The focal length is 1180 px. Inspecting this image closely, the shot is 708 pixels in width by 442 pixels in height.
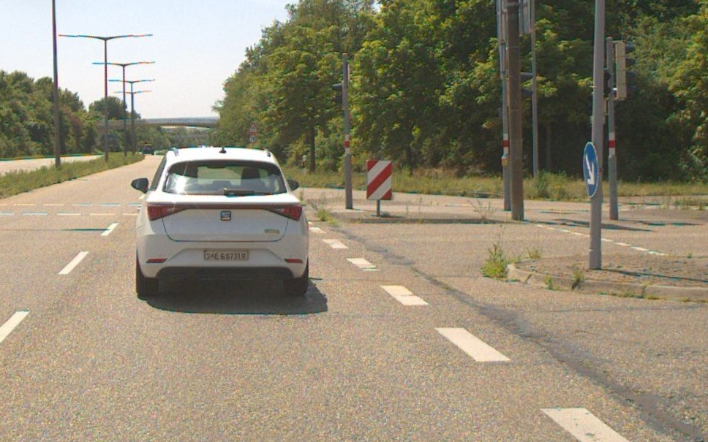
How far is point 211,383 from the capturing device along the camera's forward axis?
24.9 ft

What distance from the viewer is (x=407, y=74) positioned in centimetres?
5014

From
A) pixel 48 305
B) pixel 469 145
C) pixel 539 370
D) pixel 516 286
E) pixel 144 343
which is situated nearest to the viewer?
pixel 539 370

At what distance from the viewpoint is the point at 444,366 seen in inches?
322

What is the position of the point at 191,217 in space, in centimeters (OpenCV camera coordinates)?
(-147, -3, 1071)

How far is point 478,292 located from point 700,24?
107 feet

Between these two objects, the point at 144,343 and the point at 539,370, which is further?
the point at 144,343

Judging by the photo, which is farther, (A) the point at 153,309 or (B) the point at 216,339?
(A) the point at 153,309

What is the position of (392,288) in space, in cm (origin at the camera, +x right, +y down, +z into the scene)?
(40, 67, 1261)

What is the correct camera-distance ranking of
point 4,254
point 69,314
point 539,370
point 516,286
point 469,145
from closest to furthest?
point 539,370 → point 69,314 → point 516,286 → point 4,254 → point 469,145

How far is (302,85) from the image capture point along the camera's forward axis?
56553 millimetres

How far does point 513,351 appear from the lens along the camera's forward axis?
8839mm

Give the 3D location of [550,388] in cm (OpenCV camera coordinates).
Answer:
(119, 97, 746)

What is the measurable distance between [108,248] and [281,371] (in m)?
9.48

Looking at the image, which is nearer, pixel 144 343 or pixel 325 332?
pixel 144 343

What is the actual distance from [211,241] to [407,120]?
39.2 m

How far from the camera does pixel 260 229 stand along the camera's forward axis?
35.2ft

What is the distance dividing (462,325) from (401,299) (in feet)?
5.23

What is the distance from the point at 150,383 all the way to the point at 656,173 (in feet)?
133

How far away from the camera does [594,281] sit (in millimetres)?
12674

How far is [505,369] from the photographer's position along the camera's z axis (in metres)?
8.08

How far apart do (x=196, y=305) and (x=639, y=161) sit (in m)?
36.9

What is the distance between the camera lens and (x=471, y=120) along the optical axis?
47.8 m
